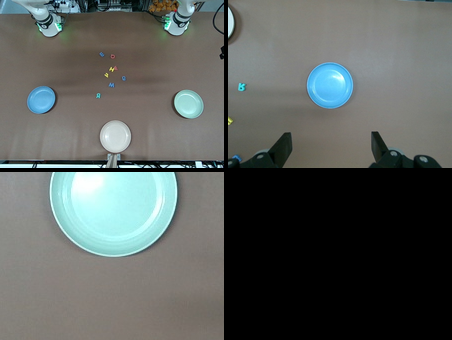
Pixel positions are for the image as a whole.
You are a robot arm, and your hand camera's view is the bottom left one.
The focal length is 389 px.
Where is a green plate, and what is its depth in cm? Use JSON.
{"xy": [114, 192], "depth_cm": 62.4}
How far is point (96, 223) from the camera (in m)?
0.631
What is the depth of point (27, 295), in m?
0.657
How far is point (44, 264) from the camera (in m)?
0.649
